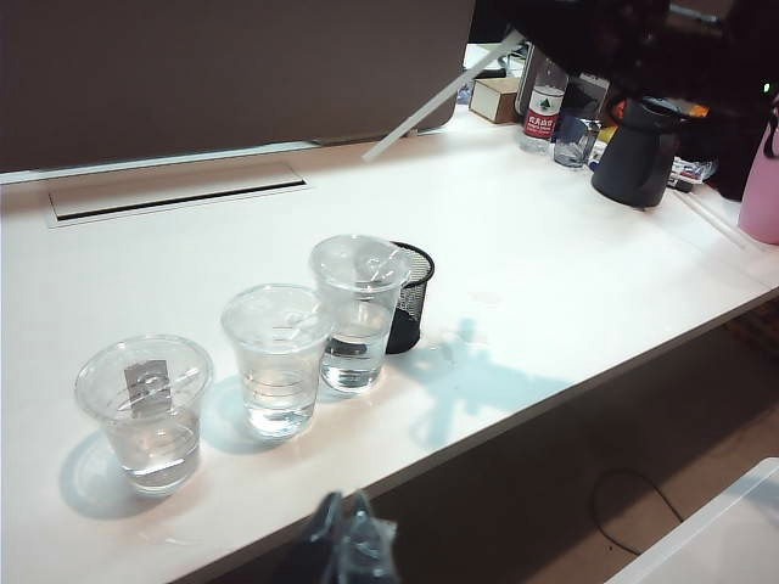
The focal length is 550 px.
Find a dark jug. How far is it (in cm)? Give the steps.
Pixel: (631, 175)
Opposite edges: (611, 139), (672, 163)
Apparent span = √((672 − 611)² + (163 − 139)²) = 66 px
Physical span ≈ 11.8 cm
Distance = focal length × physical span / apparent span = 550 × 11.8 / 66 = 98.3 cm
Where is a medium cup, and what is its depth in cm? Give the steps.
Pixel: (141, 386)
Opposite edges: (119, 343), (196, 460)
Apparent span = √((196 − 119)² + (460 − 343)²) = 140 px
Physical span ≈ 11.7 cm
Distance = focal length × physical span / apparent span = 550 × 11.7 / 140 = 46.0 cm
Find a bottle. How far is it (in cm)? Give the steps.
Pixel: (550, 84)
Opposite edges: (530, 102), (559, 110)
Apparent span = √((559 − 530)² + (110 − 102)²) = 30 px
Physical span ≈ 6.4 cm
Distance = focal length × physical span / apparent span = 550 × 6.4 / 30 = 117.3 cm
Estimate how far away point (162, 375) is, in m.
0.435
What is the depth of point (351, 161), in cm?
106.7
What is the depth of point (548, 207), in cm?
101.2
